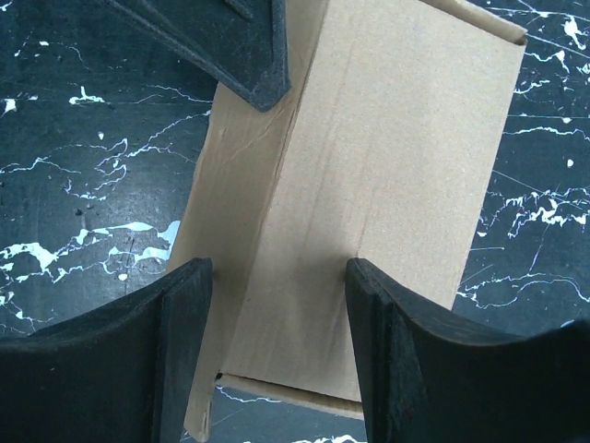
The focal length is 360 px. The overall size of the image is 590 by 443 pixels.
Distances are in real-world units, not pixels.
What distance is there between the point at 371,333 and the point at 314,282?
0.131ft

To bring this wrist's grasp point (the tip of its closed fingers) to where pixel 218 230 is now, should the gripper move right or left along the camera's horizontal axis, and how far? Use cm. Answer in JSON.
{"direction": "left", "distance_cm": 2.6}

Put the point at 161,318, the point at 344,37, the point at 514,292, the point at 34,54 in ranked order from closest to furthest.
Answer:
the point at 161,318 → the point at 344,37 → the point at 34,54 → the point at 514,292

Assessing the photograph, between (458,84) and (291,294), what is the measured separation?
0.377ft

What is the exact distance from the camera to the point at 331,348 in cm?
14.9

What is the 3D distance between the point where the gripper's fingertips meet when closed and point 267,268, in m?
0.006

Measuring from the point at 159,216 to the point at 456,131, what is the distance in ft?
0.49

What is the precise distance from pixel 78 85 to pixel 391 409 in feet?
0.64

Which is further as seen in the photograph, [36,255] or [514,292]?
[514,292]

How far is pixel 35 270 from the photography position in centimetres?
17.8

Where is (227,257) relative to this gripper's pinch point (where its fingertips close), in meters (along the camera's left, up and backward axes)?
(0.021, 0.003, -0.003)

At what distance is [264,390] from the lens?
14.6 cm

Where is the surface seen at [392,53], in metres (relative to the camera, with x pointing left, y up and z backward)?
(-0.040, 0.071, -0.150)

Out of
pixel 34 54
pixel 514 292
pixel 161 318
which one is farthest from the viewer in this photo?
pixel 514 292

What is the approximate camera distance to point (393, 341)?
91 millimetres

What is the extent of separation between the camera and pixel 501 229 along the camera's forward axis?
220 mm

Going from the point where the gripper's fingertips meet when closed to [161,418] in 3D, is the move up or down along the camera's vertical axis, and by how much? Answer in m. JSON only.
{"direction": "down", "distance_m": 0.035}

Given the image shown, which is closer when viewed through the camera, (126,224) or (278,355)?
(278,355)

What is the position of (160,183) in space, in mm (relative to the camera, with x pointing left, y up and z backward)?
(69, 21, -186)

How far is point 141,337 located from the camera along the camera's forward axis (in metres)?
0.08

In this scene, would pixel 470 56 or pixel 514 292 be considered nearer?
pixel 470 56

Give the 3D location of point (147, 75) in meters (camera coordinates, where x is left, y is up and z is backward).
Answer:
(0.075, 0.076, -0.183)

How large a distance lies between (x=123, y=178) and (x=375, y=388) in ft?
0.50

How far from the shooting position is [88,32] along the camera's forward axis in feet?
0.58

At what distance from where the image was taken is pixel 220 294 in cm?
15.1

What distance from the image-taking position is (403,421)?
0.09 m

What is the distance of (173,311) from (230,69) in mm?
84
